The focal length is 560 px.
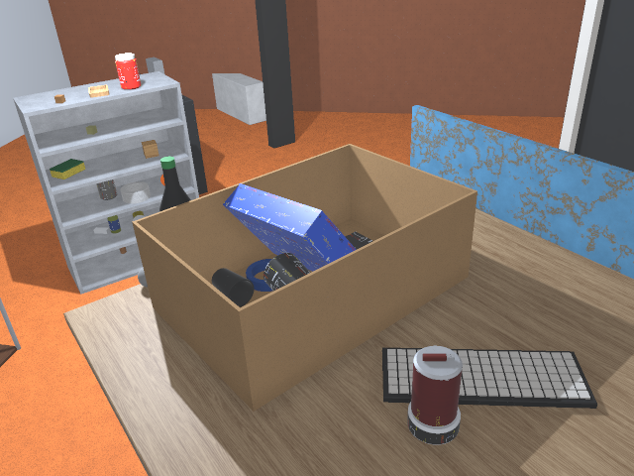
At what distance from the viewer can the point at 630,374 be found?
101.2cm

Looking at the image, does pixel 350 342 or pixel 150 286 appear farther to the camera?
pixel 150 286

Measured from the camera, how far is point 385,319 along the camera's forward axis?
3.739 feet

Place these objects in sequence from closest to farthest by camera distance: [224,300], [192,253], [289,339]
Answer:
[224,300] → [289,339] → [192,253]

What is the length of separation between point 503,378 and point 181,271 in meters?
0.61

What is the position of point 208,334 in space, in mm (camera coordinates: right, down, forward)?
(-197, 176, 1017)

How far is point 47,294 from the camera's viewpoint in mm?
2365

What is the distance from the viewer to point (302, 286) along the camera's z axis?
0.94 meters

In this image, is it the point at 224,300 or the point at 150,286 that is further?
the point at 150,286

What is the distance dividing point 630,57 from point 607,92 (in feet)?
0.59

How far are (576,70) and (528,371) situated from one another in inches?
78.87

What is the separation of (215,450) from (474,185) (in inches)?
39.90

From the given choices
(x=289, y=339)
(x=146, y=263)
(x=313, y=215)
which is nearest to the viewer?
(x=289, y=339)

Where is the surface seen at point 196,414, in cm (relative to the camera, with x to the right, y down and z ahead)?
(-21.1, 30.8, 97.8)

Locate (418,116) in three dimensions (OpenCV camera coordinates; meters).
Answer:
(0.299, -0.357, 1.647)

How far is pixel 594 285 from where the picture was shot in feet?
4.09

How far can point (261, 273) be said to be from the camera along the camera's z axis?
4.407 ft

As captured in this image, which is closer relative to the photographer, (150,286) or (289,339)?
(289,339)

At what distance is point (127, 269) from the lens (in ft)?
8.13

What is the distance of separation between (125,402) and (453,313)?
671 millimetres

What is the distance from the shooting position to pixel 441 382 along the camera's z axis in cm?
83.2

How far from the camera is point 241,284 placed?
4.135ft

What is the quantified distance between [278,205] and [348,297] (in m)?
0.24
